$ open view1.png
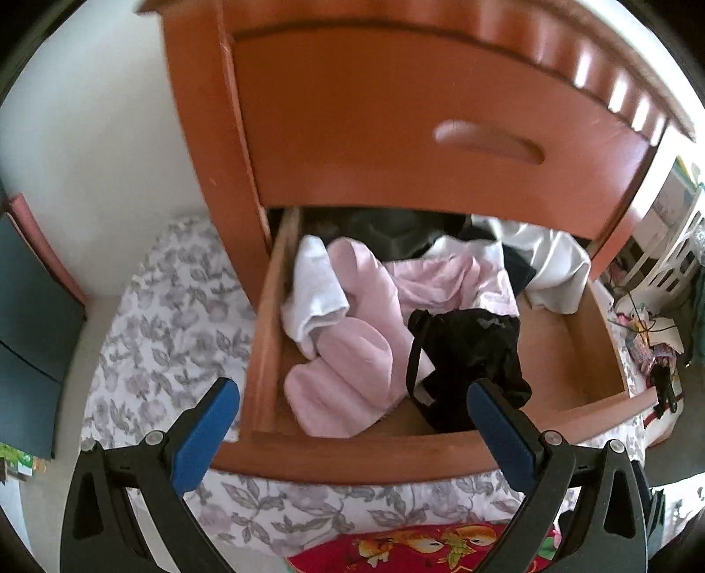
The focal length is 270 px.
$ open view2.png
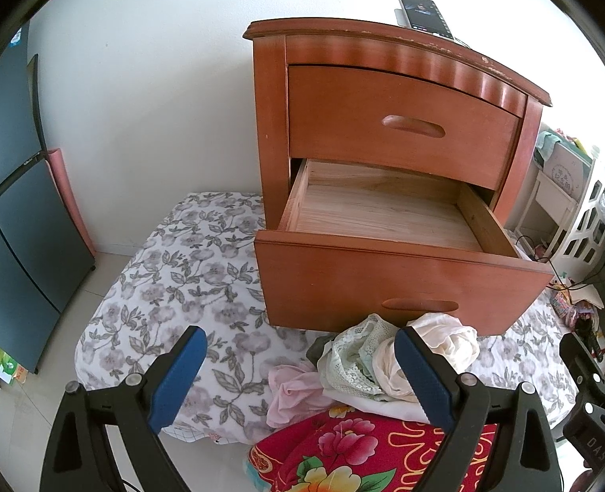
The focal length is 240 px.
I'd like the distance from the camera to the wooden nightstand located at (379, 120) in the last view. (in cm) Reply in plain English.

Measured from the camera, the wooden nightstand located at (379, 120) in the last view is 30.6 cm away.

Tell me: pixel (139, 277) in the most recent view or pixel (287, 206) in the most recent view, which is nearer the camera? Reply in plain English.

Checking pixel (139, 277) in the most recent view against pixel (287, 206) in the most recent view, the one with less depth is pixel (287, 206) in the most recent view.

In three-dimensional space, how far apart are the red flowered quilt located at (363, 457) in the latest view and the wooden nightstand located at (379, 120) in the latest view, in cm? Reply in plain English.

The red flowered quilt located at (363, 457) in the latest view and the wooden nightstand located at (379, 120) in the latest view are 40.0 cm apart.

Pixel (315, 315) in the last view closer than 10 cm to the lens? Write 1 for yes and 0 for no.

0

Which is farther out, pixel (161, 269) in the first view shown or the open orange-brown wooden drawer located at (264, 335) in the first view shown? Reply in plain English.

Of pixel (161, 269) in the first view shown and the open orange-brown wooden drawer located at (264, 335) in the first view shown, the camera is farther from pixel (161, 269) in the first view shown.

